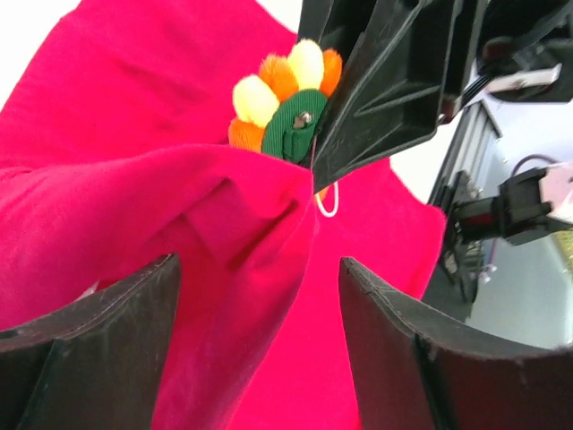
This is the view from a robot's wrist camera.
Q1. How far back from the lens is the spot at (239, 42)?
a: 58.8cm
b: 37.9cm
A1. b

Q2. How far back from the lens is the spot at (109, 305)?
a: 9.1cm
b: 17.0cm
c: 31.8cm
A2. a

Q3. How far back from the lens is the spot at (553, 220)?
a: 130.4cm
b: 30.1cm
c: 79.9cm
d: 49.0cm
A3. d

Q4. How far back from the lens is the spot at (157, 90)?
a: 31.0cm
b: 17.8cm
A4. a

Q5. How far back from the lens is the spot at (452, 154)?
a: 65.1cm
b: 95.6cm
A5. a

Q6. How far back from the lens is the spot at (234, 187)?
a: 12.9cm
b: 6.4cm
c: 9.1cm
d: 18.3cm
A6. a

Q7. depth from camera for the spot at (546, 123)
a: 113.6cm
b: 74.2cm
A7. b

